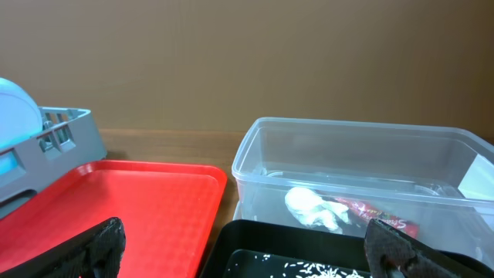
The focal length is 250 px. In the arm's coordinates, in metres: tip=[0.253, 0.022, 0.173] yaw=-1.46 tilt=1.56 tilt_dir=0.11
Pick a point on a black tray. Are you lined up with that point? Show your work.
Black tray: at (247, 232)
Where the gripper would land if lowered straight down: below the picture
Gap right in the picture ≈ -0.002 m
Gap up in the picture ≈ 0.154 m
Picture right, in the arm's axes = (cos(yaw), sin(yaw)) = (cos(-1.46), sin(-1.46)) = (0.111, -0.994)
Picture up, in the arm's axes = (-sin(yaw), cos(yaw)) = (0.994, 0.111)
Move = gap right × picture right + gap up × picture up = -0.002 × (0.111, -0.994) + 0.154 × (0.994, 0.111) = (0.153, 0.019) m
New position = tip + move = (0.253, 0.022) + (0.153, 0.019) = (0.406, 0.041) m
Length of the move = √(0.153² + 0.019²) = 0.154 m
Lined up (within 0.02 m)? 0.154 ≥ 0.02, so no
